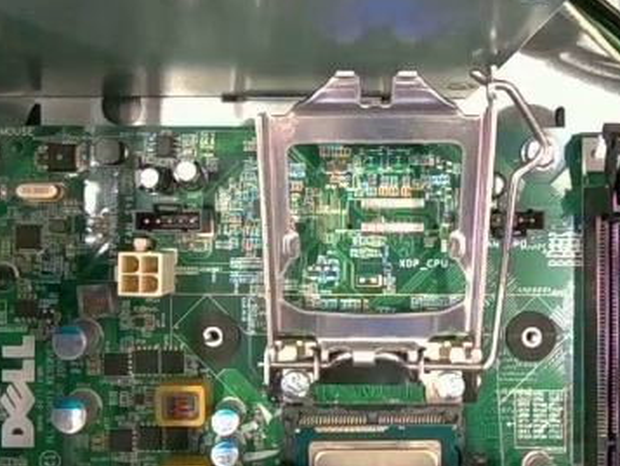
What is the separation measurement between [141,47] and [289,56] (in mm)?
28

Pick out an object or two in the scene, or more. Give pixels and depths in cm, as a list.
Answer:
- green motherboard [556,409]: 16.2 cm
- black socket [375,419]: 15.7 cm

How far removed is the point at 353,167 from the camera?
164 mm

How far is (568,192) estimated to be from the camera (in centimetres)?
16.2

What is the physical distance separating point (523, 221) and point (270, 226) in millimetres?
59

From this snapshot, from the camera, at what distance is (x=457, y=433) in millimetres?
158

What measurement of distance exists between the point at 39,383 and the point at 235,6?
0.11 metres

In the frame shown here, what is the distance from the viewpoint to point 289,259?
161 millimetres

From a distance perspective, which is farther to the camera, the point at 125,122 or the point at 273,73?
the point at 125,122

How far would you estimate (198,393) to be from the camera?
0.515 feet

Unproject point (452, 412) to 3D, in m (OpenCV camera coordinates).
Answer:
(0.033, 0.042, 0.158)

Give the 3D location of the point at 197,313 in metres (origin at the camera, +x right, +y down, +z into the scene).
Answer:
(-0.027, 0.019, 0.165)

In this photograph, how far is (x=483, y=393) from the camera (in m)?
0.16

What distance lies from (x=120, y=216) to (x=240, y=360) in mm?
44

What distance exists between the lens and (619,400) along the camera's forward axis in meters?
0.16

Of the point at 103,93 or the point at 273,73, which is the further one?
the point at 103,93

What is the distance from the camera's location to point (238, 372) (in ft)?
0.54
